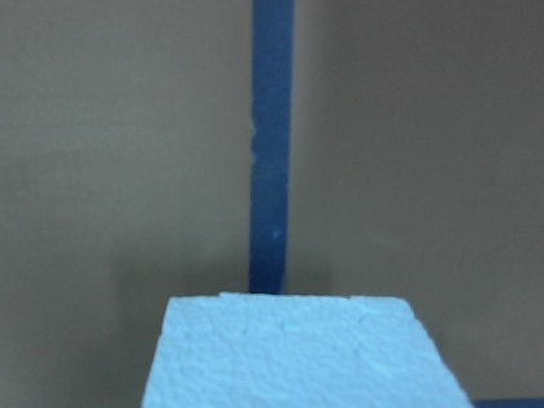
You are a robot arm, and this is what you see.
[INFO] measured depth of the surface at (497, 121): 17cm.
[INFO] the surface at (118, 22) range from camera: 16cm.
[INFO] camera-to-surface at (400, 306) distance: 16cm.
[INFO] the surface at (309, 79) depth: 17cm.
